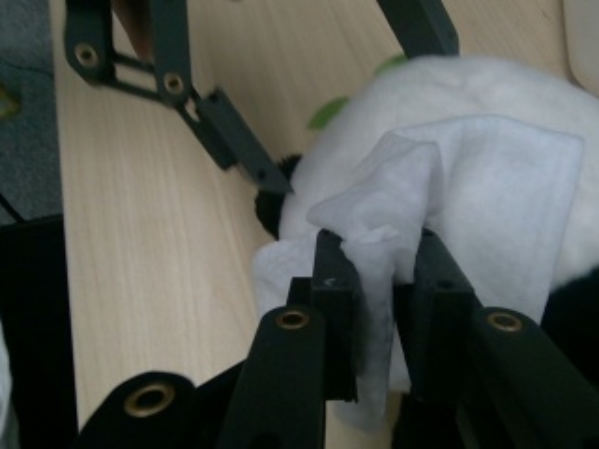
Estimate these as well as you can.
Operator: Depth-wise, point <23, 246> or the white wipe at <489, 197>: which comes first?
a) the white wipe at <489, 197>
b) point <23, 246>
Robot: a) the white wipe at <489, 197>
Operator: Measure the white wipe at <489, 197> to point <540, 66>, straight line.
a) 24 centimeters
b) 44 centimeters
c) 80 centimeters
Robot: a) 24 centimeters
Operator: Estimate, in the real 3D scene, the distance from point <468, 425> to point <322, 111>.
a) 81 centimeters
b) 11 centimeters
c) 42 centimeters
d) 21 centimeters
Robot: d) 21 centimeters
